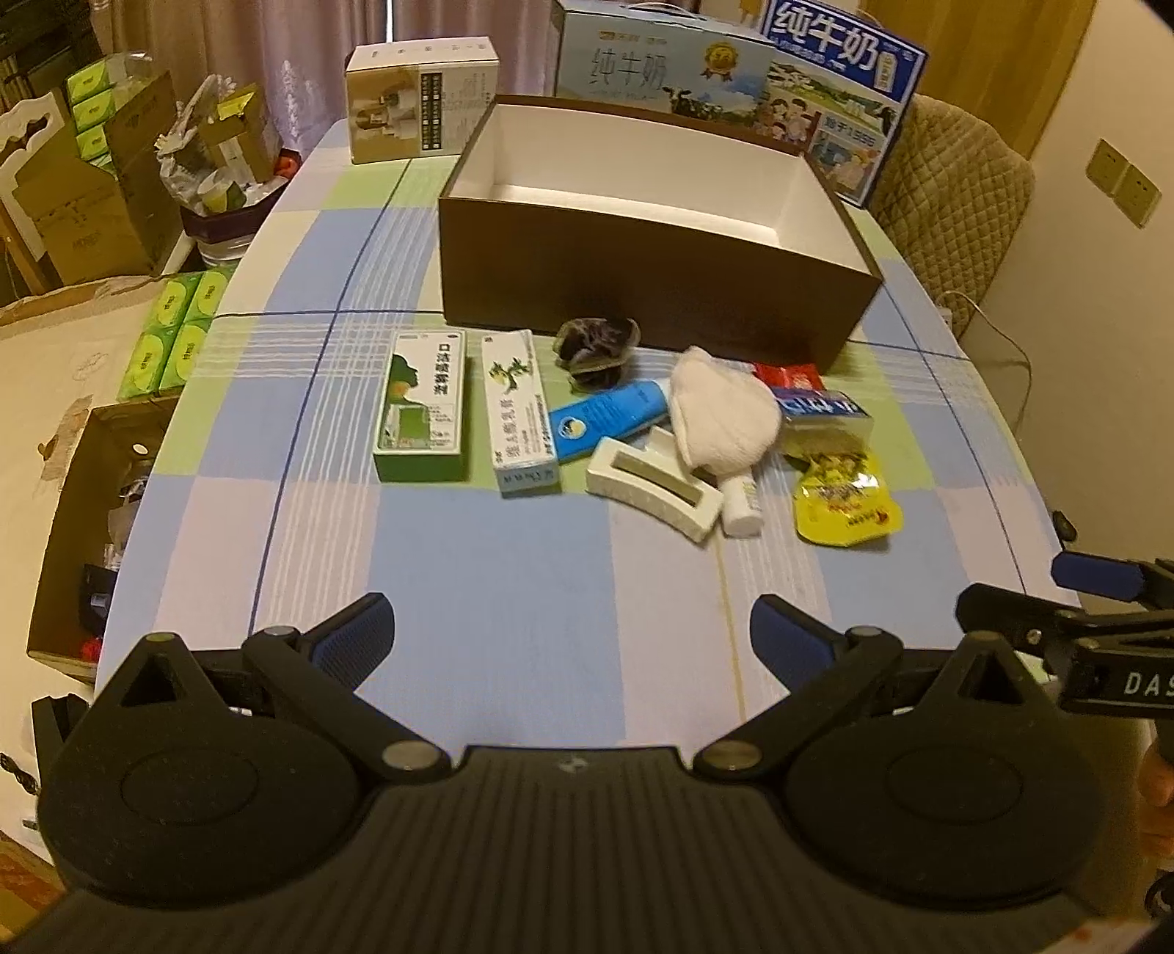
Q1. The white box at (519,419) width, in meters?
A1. 0.04 m.

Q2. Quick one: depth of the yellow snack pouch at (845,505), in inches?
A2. 14 in.

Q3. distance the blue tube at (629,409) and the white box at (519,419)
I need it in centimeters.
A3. 8 cm.

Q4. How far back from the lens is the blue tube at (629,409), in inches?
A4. 15 in.

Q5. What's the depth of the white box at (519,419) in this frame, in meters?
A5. 0.35 m.

